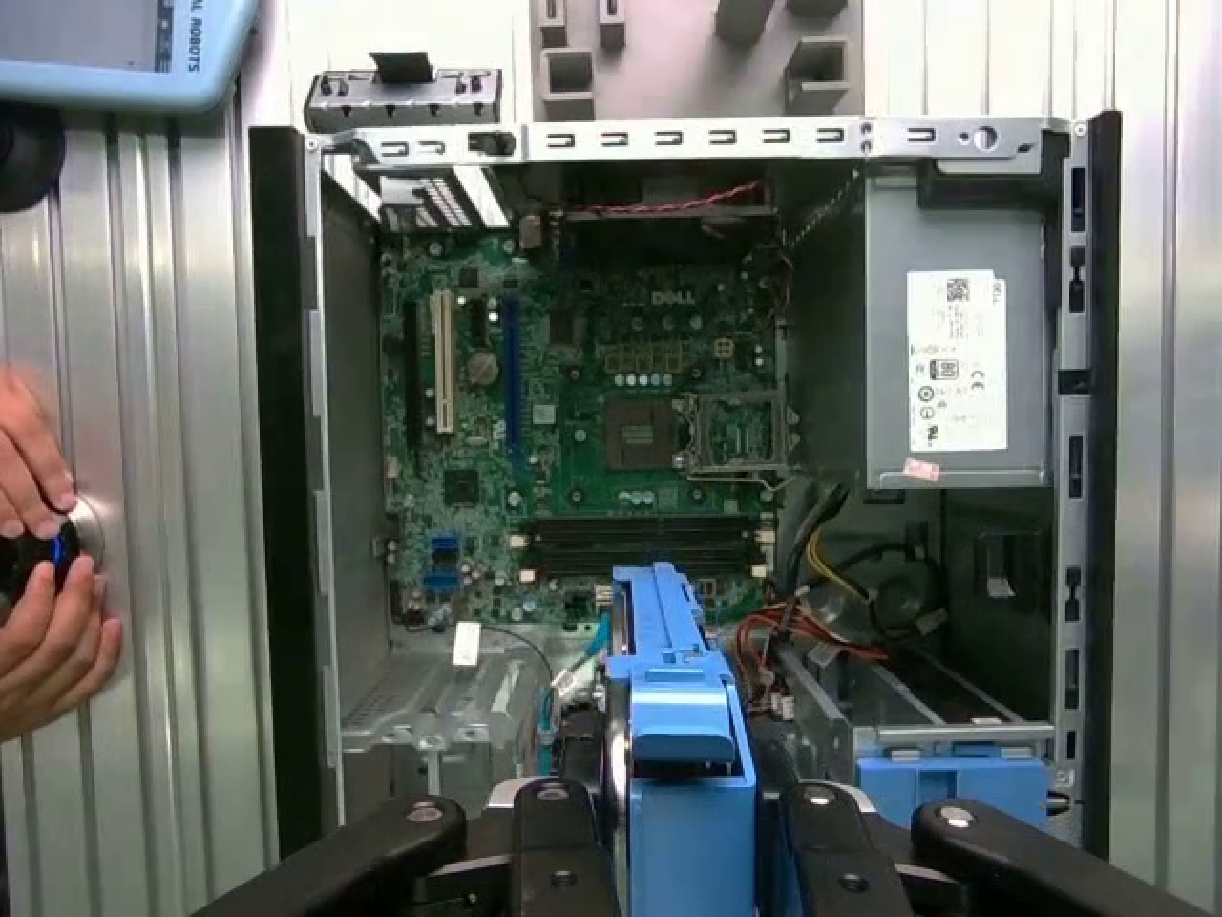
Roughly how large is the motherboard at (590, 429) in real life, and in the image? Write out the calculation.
Real size ≈ 24.6 cm
Edge pixels: (384, 429), (789, 429)
Size in the image = 789 - 384 = 405 px
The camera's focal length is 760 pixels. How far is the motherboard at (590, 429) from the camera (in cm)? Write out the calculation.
Distance from the camera = focal length * real size / size in the image = 760 * 24.6 / 405 = 46.2 cm
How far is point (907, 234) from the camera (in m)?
0.323
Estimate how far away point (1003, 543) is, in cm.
33.1
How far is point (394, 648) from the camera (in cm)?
48.2
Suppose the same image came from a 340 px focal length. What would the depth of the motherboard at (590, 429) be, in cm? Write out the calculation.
Distance from the camera = focal length * real size / size in the image = 340 * 24.6 / 405 = 20.7 cm
